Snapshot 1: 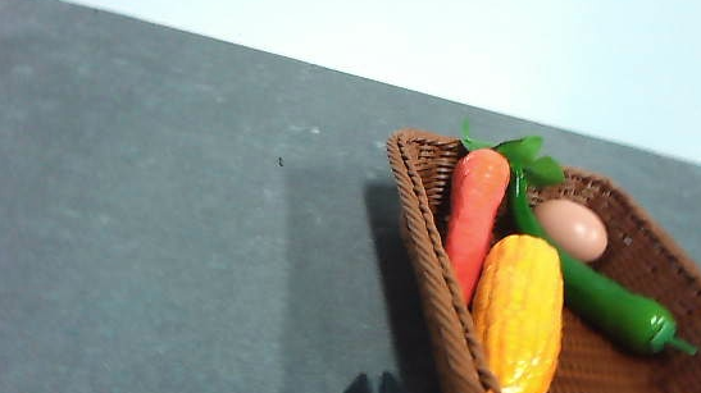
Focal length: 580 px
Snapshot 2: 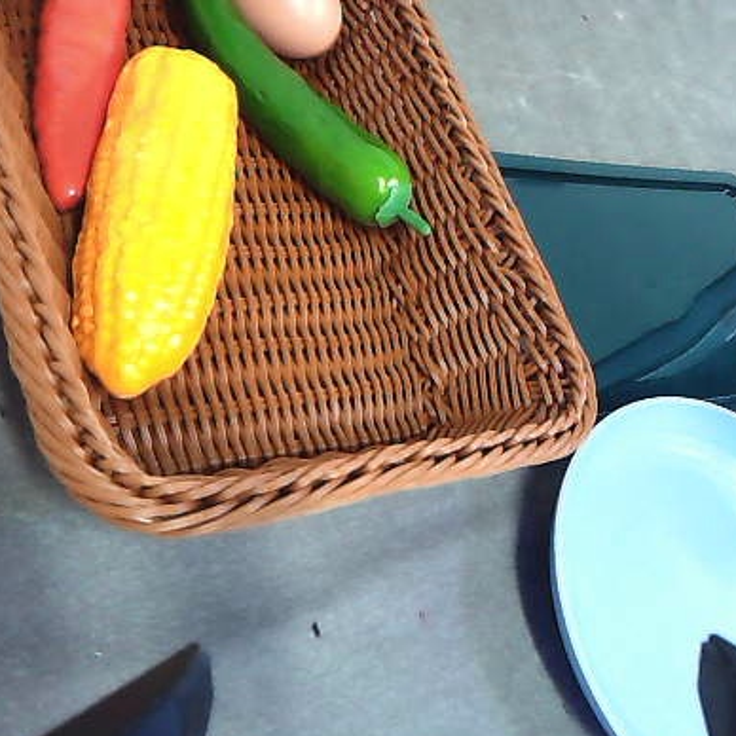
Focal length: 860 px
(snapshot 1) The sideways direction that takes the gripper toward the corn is right.
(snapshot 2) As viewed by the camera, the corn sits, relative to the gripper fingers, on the left.
